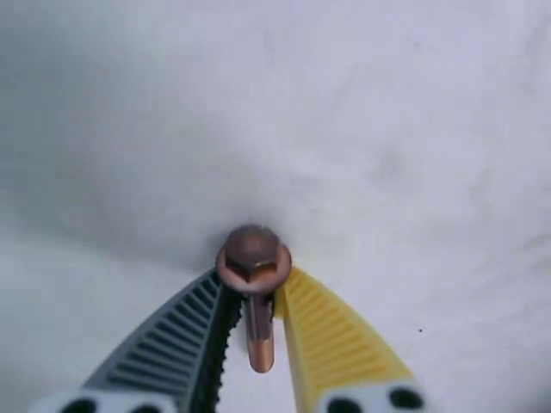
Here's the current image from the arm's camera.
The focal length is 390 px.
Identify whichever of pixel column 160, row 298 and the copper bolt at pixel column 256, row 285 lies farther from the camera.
pixel column 160, row 298
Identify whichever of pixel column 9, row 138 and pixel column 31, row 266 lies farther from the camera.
pixel column 31, row 266
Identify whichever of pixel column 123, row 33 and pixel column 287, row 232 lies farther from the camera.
pixel column 287, row 232
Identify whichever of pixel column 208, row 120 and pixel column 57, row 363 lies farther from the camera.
pixel column 57, row 363
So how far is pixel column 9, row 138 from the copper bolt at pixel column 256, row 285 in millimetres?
71
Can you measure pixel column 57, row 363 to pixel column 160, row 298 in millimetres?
58
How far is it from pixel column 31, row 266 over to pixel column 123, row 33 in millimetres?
79
